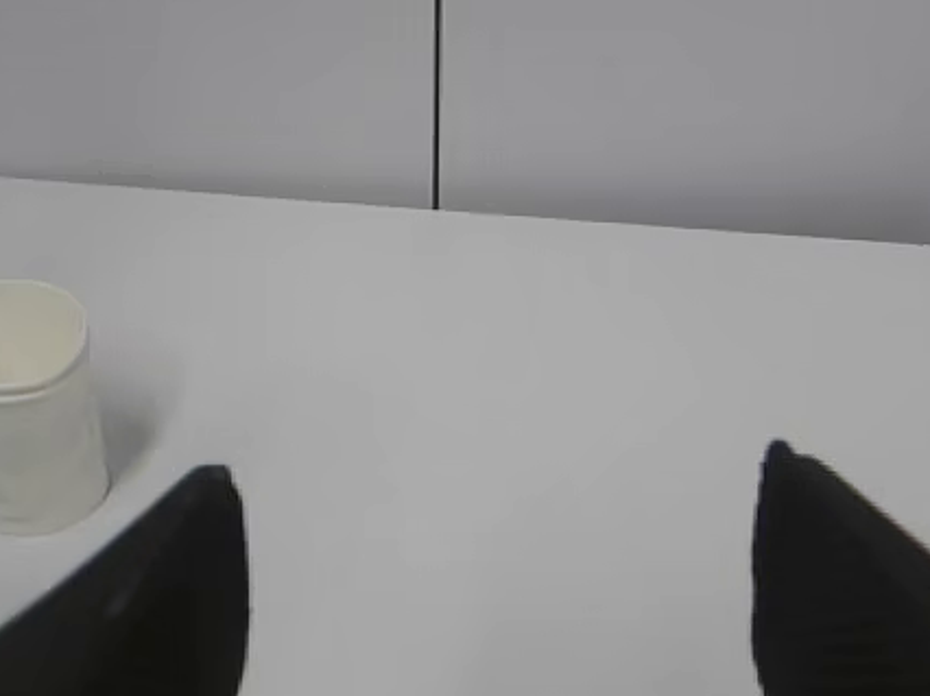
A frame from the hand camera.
<question>What's the distance from the claw tips to the cup at (14, 398), in centimetres?</question>
<answer>34.8 centimeters</answer>
